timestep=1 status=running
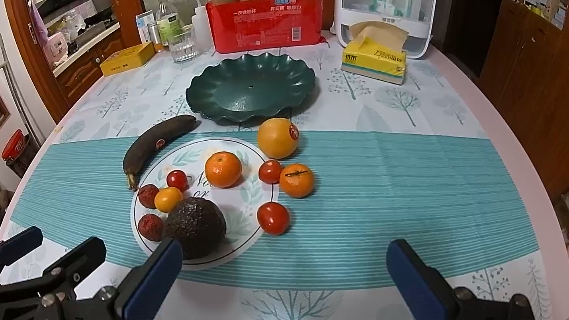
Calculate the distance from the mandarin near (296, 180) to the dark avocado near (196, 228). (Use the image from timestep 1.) 4.6 inches
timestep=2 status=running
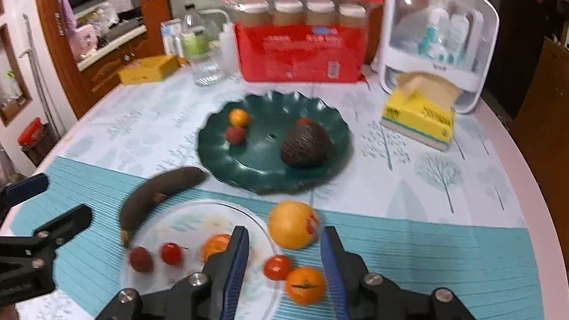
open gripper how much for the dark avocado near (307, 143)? 2.6 inches
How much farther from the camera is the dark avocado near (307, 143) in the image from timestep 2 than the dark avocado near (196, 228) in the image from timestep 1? 3.9 inches
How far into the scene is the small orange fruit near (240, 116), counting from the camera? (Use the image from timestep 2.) 15.8 inches
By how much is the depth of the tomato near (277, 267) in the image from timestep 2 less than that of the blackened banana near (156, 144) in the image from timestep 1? 4.2 inches
